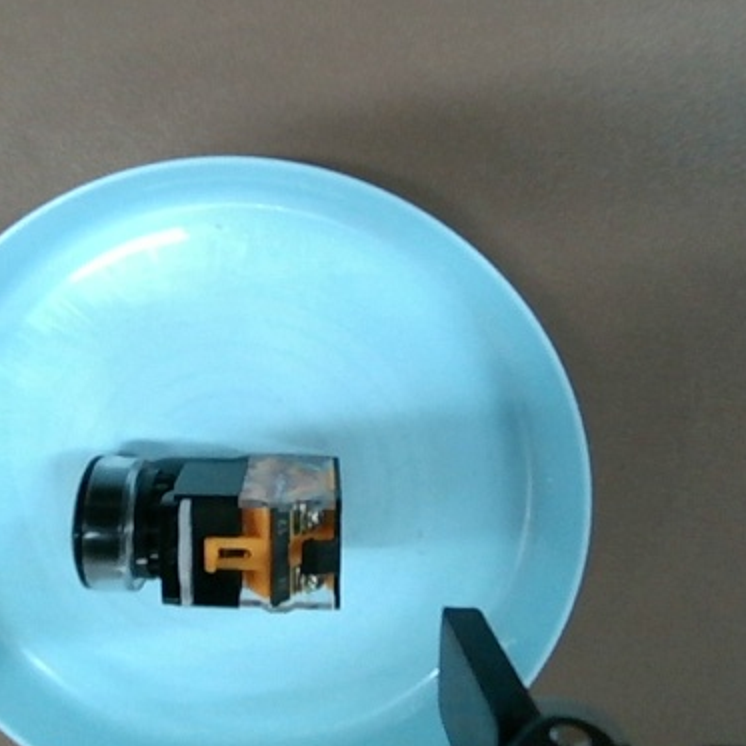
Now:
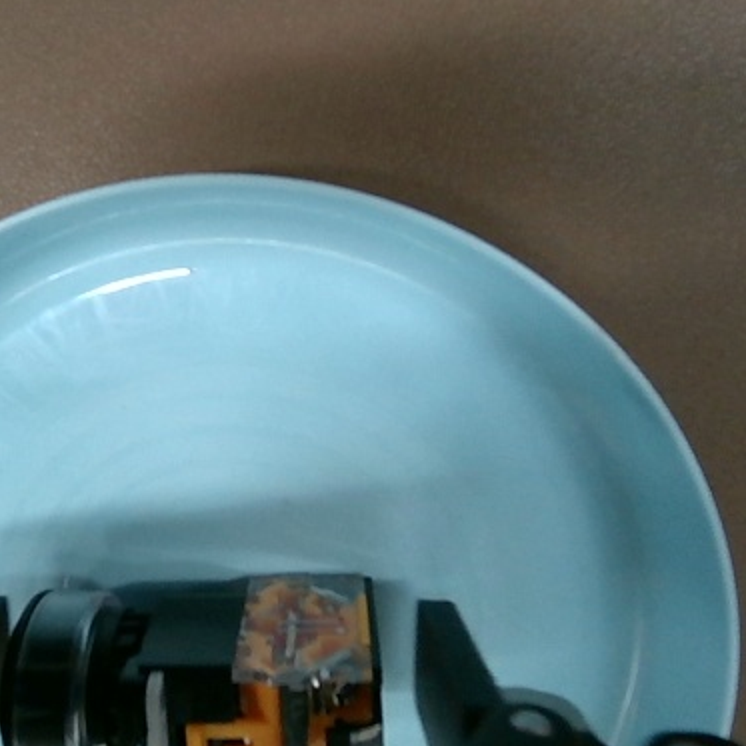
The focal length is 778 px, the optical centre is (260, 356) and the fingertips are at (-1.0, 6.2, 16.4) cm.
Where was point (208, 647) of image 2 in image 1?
[222, 484]
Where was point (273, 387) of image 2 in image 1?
[274, 315]
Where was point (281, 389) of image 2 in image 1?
[280, 317]
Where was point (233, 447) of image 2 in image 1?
[243, 358]
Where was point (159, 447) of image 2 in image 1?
[188, 356]
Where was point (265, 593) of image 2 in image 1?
[260, 463]
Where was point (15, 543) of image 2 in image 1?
[76, 424]
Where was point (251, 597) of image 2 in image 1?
[250, 465]
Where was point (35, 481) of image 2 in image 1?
[94, 378]
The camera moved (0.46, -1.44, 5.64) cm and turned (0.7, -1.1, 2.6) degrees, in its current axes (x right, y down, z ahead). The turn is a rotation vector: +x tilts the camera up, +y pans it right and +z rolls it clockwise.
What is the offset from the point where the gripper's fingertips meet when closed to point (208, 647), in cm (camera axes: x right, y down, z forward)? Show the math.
Match in image 1: (222, 484)
Lens distortion: small
Without the rotation = (222, 484) rotated by (-0.7, 1.1, -2.6) degrees = (243, 495)
Shift in y = 495 - 647 = -152 px
Pixels from centre = 495 - 356 = 139 px
Depth = (focal length × move down - pixels from centre × move ahead) / shift = (778 × (-1.44) - 139 × 5.64) / (-152) = (-1120.32 - 783.96) / (-152) = -1904.28 / (-152) = 12.5 cm
Right of the camera = (x - centre x) × depth / focal length = (208 - 260) × 12.5 / 778 = -0.8 cm
Down from the camera = (y - centre y) × depth / focal length = (647 - 356) × 12.5 / 778 = 4.7 cm
Offset = (right, down, depth) - fingertips = (-0.8, 4.7, 12.5) - (-1.0, 6.2, 16.4) = (0.2, -1.5, -3.9) cm
Between the fingers? no
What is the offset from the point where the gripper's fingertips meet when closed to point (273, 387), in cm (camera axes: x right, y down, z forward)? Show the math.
Match in image 1: (274, 315)
Lens distortion: small
Without the rotation = (274, 315) rotated by (-0.7, 1.1, -2.6) degrees = (287, 324)
Shift in y = 324 - 387 = -63 px
Pixels from centre = 324 - 356 = -32 px
Depth = (focal length × move down - pixels from centre × move ahead) / shift = (778 × (-1.44) - (-32) × 5.64) / (-63) = (-1120.32 - (-180.48)) / (-63) = -939.84 / (-63) = 14.9 cm
Right of the camera = (x - centre x) × depth / focal length = (273 - 260) × 14.9 / 778 = 0.2 cm
Down from the camera = (y - centre y) × depth / focal length = (387 - 356) × 14.9 / 778 = 0.6 cm
Offset = (right, down, depth) - fingertips = (0.2, 0.6, 14.9) - (-1.0, 6.2, 16.4) = (1.2, -5.6, -1.5) cm
Between the fingers? no
